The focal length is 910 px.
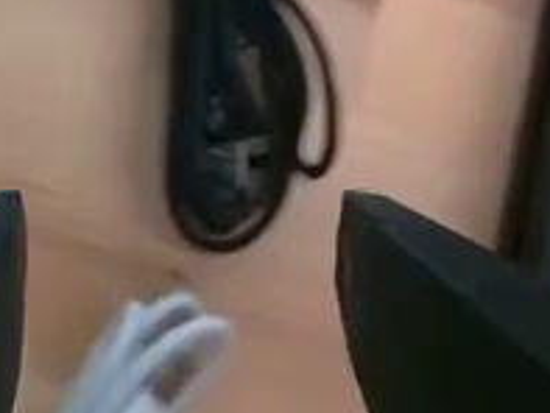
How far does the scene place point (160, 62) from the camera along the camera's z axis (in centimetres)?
23.2

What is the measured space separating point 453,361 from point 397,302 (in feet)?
0.04

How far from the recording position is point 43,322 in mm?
218

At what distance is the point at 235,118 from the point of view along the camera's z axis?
227mm

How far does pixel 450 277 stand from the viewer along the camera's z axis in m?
0.08

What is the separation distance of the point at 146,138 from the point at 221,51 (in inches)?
1.15

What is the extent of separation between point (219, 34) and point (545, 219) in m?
0.10

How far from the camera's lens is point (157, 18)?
0.762ft

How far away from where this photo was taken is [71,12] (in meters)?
0.22

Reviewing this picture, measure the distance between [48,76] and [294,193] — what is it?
0.231 ft

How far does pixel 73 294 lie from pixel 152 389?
29 millimetres

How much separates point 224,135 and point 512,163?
0.09 meters

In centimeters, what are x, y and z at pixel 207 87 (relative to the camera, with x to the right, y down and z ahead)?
(-1.7, -2.9, 22.3)

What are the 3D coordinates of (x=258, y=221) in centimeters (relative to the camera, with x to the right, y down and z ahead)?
(-0.5, 0.3, 23.2)

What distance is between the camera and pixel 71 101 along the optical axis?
0.732ft

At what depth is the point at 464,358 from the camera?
8.0 centimetres

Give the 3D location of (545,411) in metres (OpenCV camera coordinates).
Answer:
(0.018, 0.014, 0.070)

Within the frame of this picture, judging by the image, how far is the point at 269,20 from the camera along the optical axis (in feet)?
0.76
